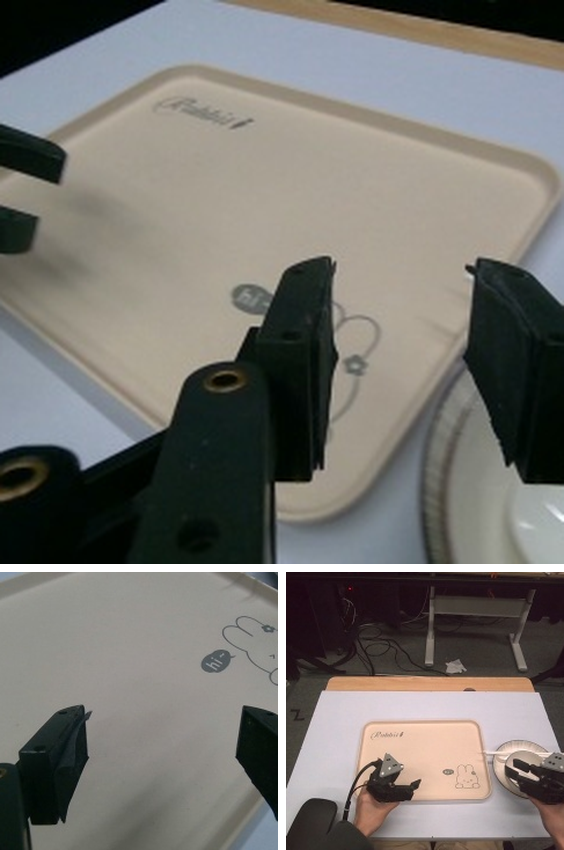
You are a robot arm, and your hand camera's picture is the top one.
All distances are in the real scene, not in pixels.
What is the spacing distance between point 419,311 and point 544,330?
19.1 centimetres

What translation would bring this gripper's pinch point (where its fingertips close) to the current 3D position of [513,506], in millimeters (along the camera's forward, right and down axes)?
(73, 62, 79)

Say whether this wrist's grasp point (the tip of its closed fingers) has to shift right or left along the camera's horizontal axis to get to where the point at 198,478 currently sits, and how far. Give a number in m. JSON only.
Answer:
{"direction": "left", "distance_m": 0.034}

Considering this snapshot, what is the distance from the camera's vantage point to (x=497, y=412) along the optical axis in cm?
8.4

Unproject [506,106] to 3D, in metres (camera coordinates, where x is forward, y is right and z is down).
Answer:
(0.372, 0.173, -0.136)

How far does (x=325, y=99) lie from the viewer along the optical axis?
0.407 m

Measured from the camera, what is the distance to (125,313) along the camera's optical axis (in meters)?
0.306

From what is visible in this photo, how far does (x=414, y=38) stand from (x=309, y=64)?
0.106 metres

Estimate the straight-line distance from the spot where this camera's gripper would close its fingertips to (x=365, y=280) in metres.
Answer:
0.173

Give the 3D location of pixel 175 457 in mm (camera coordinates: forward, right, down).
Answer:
(59, -12, 20)

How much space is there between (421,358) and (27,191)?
0.324 metres

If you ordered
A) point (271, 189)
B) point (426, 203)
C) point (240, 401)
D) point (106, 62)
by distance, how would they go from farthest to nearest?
point (106, 62) → point (271, 189) → point (426, 203) → point (240, 401)

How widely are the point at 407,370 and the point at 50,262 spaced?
24.1 centimetres

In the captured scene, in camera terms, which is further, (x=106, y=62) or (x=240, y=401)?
(x=106, y=62)

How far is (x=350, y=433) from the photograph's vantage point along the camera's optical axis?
22.3 cm

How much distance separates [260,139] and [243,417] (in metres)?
0.359

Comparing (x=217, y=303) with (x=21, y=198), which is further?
(x=21, y=198)

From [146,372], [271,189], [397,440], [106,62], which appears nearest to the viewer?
[397,440]

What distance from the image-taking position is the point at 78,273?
13.29 inches

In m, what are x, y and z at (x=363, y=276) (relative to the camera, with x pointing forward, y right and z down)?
(0.285, 0.046, -0.003)

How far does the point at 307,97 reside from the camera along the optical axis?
0.418 meters

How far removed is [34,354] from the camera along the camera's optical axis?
301mm

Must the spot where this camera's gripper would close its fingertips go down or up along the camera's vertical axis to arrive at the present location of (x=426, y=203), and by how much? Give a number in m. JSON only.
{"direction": "up", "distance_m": 0.056}

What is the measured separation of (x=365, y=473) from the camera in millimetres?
207

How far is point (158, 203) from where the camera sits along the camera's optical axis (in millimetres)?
370

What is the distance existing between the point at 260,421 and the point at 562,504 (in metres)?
0.172

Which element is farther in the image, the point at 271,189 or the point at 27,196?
the point at 27,196
